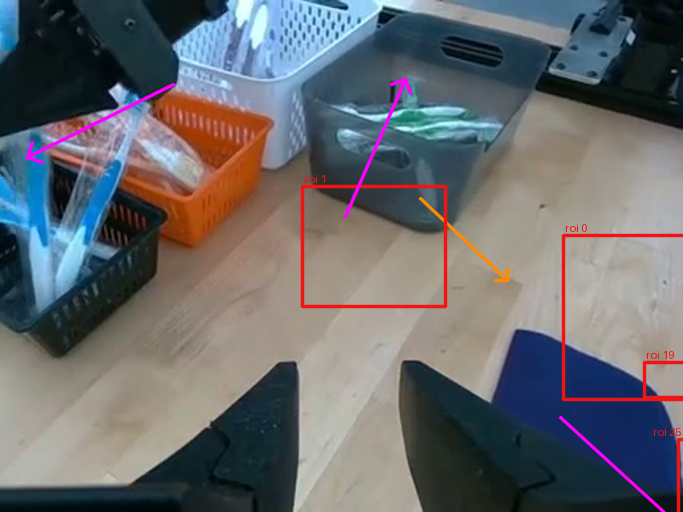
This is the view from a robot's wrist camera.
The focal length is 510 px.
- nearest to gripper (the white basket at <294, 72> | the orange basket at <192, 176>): the orange basket
